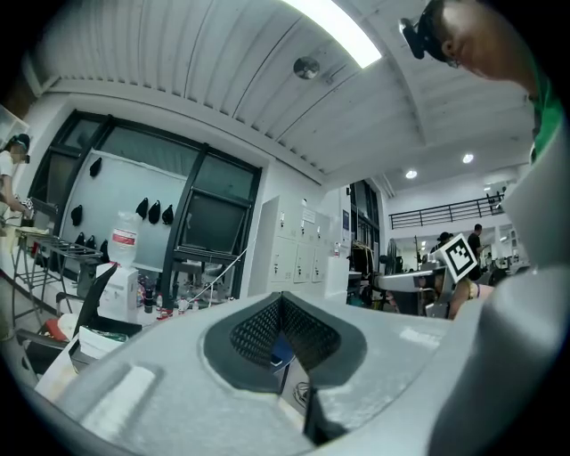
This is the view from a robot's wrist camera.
Q1. What is the direct line distance between the surface at (180, 301) and the surface at (267, 106)?
A1. 2.5 meters

Q2. What's the as-the-crow-flies distance from the surface at (404, 248) to the surface at (270, 194)?
A2. 7.1 meters

Q3. Tell me how far into the scene the surface at (194, 239) sits, measured from the camera.
A3. 1.7 meters

Q4. At what distance from the camera does the surface at (404, 248) appear?
A4. 5.1 meters

